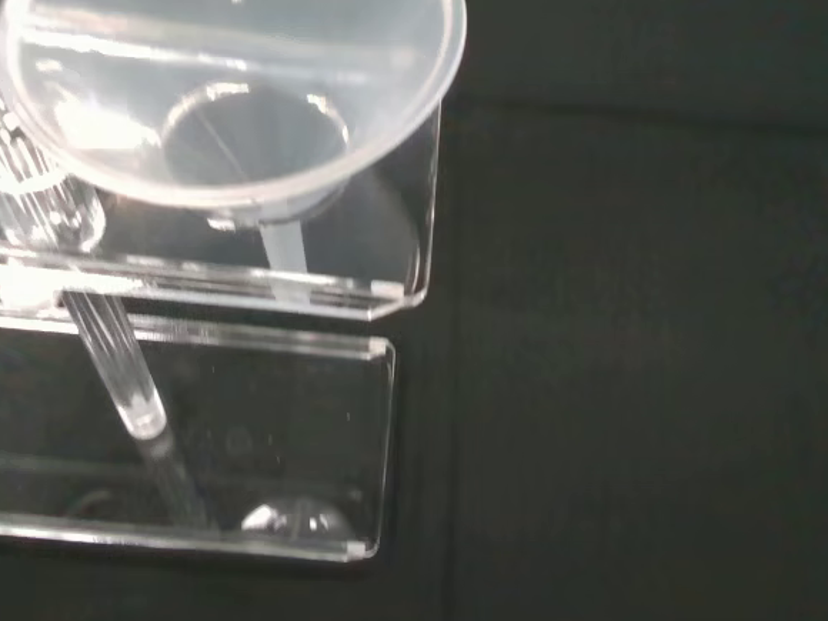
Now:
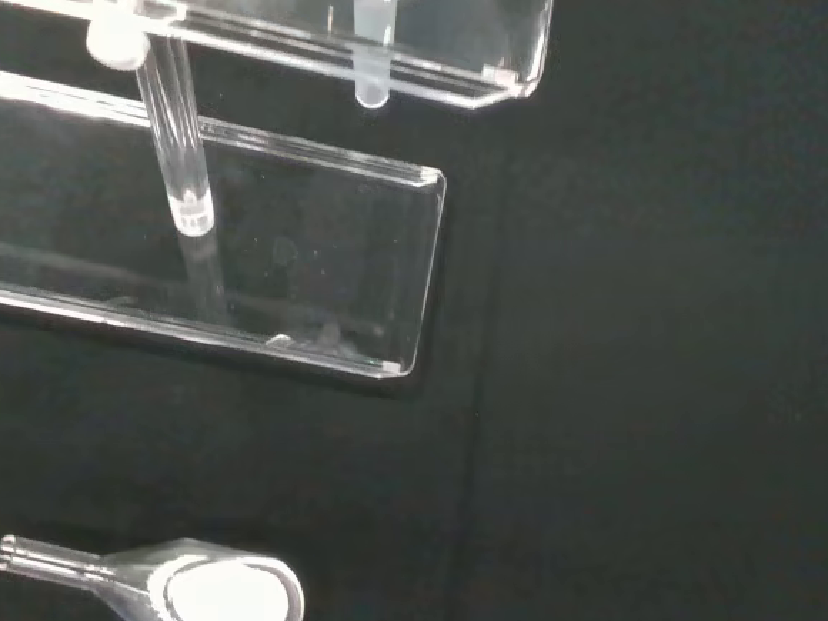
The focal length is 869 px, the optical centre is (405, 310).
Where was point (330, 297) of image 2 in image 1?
[288, 481]
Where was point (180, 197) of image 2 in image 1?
[128, 404]
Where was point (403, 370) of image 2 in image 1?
[368, 550]
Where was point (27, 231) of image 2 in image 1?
out of view
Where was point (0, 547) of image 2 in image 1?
out of view
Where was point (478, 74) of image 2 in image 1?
[368, 291]
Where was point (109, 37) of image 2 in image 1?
[25, 287]
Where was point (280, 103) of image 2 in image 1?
hidden
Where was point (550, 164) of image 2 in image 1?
[493, 321]
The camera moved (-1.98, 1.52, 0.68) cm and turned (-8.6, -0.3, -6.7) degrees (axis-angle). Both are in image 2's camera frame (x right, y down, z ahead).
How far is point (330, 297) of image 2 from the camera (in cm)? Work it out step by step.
In image 1: (288, 481)
Lens distortion: small
With the camera's turn undone = (288, 481) rotated by (8.6, 0.3, 6.7) degrees = (283, 334)
Parallax in x = 283 - 330 = -47 px
Pixels from centre = 283 - 405 = -122 px
Depth = (focal length * move right - pixels from centre * move ahead) / parallax = (869 * (-1.98) - (-122) * 0.68) / (-47) = (-1720.62 - (-82.96)) / (-47) = -1637.66 / (-47) = 34.8 cm
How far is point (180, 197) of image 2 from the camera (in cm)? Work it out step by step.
In image 1: (128, 404)
Lens distortion: small
With the camera's turn undone = (128, 404) rotated by (8.6, 0.3, 6.7) degrees = (132, 241)
Parallax in x = 132 - 180 = -48 px
Pixels from centre = 132 - 405 = -273 px
Depth = (focal length * move right - pixels from centre * move ahead) / parallax = (869 * (-1.98) - (-273) * 0.68) / (-48) = (-1720.62 - (-185.64)) / (-48) = -1534.98 / (-48) = 32.0 cm
